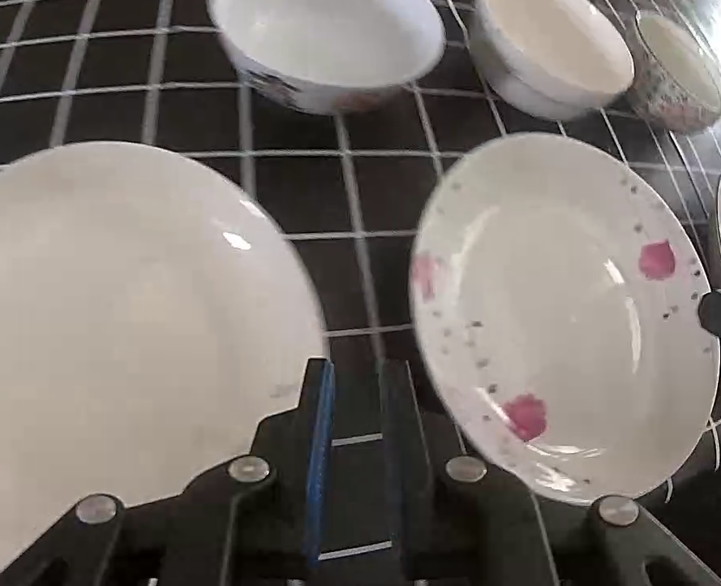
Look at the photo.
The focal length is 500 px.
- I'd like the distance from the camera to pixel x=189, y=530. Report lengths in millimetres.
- 64 mm
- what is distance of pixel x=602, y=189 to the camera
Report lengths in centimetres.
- 25.5 cm
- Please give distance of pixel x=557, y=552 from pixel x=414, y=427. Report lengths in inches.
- 1.5 in
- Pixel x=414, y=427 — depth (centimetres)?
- 9.3 cm
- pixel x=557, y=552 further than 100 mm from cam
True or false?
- False
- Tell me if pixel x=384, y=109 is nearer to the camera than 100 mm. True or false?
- False
